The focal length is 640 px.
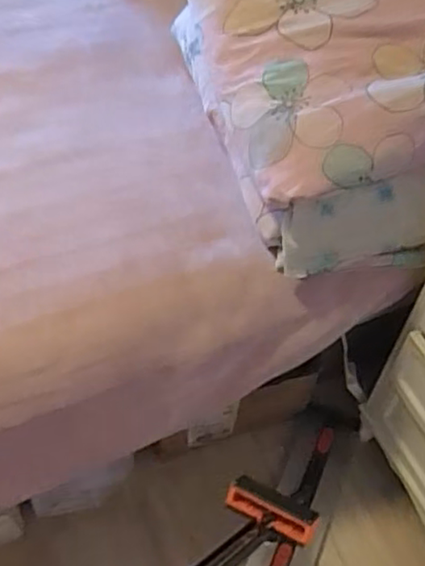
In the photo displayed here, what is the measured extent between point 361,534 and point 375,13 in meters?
0.975

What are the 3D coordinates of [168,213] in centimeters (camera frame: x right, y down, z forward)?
(-7.0, -11.3, 103.5)

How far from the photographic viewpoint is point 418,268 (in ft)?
3.433

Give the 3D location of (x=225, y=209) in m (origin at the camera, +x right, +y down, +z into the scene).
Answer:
(0.022, -0.123, 1.057)

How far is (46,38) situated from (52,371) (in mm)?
788

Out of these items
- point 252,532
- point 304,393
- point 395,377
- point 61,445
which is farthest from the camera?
point 304,393

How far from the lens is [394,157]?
0.884 metres

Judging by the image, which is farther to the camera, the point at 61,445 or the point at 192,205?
the point at 192,205

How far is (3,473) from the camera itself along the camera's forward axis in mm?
890

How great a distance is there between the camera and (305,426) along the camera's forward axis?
57.28 inches

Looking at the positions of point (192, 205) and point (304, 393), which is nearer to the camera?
point (192, 205)

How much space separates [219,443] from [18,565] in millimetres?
454

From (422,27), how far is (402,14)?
38 millimetres

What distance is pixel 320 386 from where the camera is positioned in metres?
1.477

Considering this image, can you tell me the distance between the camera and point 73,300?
0.917 metres

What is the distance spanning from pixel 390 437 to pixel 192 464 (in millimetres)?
409

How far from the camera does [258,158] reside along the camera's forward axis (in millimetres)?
916

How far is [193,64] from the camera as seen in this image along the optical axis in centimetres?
110.8

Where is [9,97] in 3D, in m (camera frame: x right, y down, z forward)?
(-0.375, -0.344, 1.189)

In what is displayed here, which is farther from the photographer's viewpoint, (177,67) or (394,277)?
(177,67)

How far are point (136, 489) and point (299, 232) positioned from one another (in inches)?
27.07

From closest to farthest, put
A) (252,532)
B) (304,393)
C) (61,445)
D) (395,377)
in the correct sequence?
(61,445)
(252,532)
(395,377)
(304,393)

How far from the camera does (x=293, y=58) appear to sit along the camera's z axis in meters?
0.952
